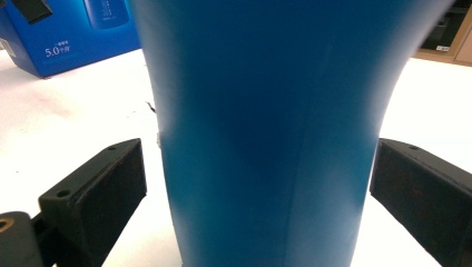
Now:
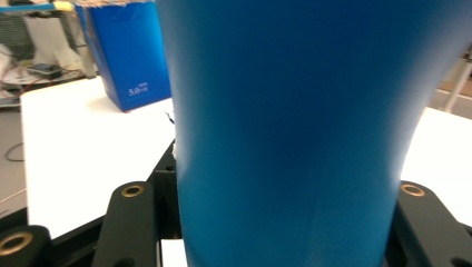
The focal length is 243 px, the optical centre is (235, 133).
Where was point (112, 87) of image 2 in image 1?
[21, 49]
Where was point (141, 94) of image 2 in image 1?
[63, 54]
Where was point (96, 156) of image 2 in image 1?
[10, 123]
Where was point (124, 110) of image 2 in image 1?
[42, 77]
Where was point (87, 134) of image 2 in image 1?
out of view
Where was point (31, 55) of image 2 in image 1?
out of view
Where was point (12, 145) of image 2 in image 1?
out of view
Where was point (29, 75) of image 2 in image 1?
out of view
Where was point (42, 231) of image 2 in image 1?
on the gripper
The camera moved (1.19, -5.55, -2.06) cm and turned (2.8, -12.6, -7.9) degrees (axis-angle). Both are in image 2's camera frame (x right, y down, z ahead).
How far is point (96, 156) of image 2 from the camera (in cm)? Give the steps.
Same point in image 1: (10, 123)
Lens distortion: small
With the camera's turn undone = (10, 123) rotated by (-2.8, 12.6, 7.9) degrees = (96, 113)
Shift in y = 113 - 156 = -43 px
Pixels from centre = 113 - 133 = -20 px
Depth = (focal length * move down - pixels from centre * move ahead) / shift = (243 * (-5.55) - (-20) * (-2.06)) / (-43) = (-1348.65 - 41.2) / (-43) = -1389.85 / (-43) = 32.3 cm
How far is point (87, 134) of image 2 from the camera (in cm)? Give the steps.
Same point in image 1: out of view, so can't triangulate
Depth: about 36.6 cm
